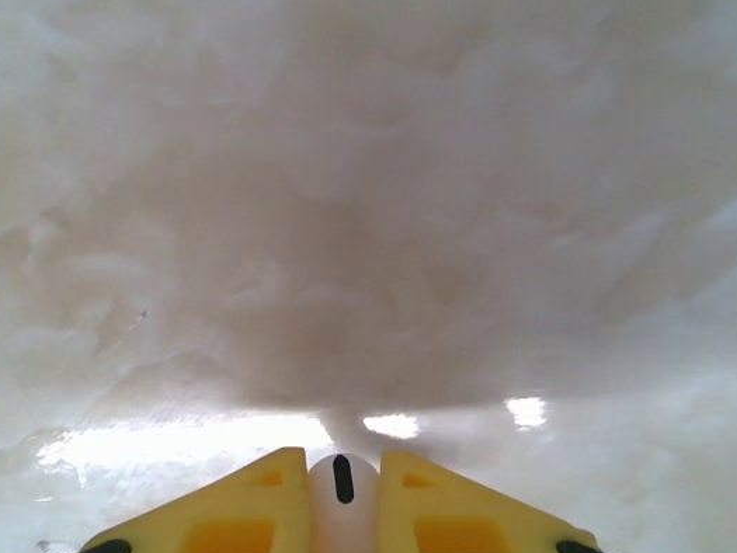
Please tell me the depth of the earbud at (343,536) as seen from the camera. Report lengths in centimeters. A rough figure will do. 9cm
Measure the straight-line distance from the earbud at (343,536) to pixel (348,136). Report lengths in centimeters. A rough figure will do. 6cm
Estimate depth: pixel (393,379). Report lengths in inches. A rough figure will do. 4in
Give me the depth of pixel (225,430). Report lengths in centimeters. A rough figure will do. 11cm
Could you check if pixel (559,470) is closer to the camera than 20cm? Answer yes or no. yes
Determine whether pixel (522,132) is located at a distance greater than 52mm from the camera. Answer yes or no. yes
